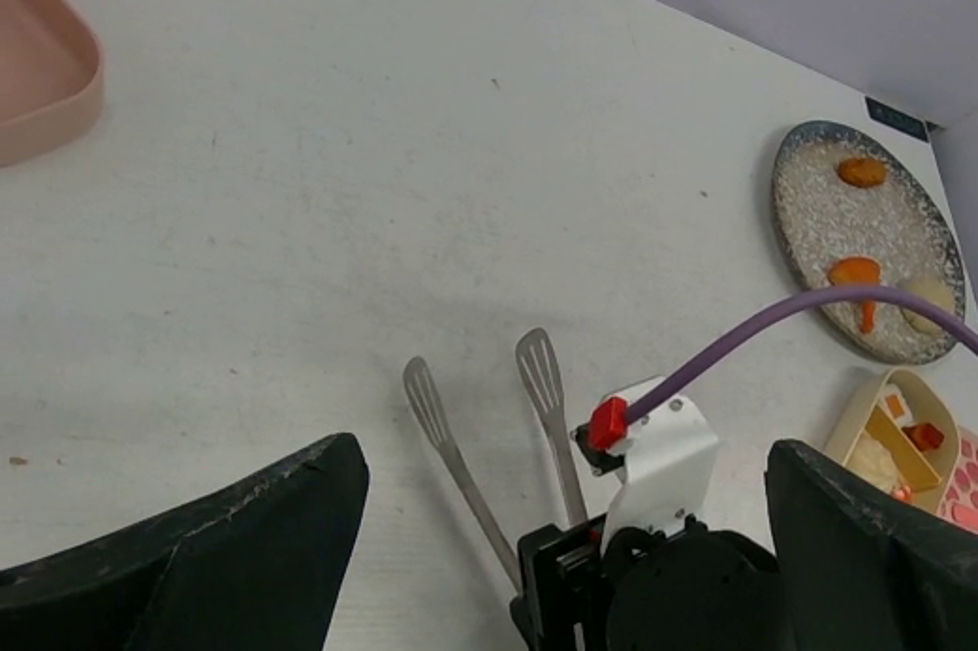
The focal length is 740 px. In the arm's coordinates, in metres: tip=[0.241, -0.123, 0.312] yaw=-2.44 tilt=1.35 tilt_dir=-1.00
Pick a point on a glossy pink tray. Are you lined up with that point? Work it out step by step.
Glossy pink tray: pixel (51, 64)
Going straight down, the gripper lands at: (281, 609)
Gap right in the image: about -0.175 m
Gap up in the image: about 0.280 m
Image right, in the arm's axes = (cos(yaw), sin(yaw)) = (cos(-2.44), sin(-2.44)) = (-0.764, -0.645)
Image up, in the arm's axes = (-sin(yaw), cos(yaw)) = (0.645, -0.764)
Move = gap right * image right + gap up * image up = -0.175 * (-0.764, -0.645) + 0.280 * (0.645, -0.764) = (0.314, -0.101) m
Goal = tip + move = (0.241, -0.123) + (0.314, -0.101) = (0.555, -0.224) m
Distance to move = sqrt(0.314^2 + (-0.101)^2) = 0.330 m
Lined up (within 0.02 m)? 0.330 >= 0.02, so no
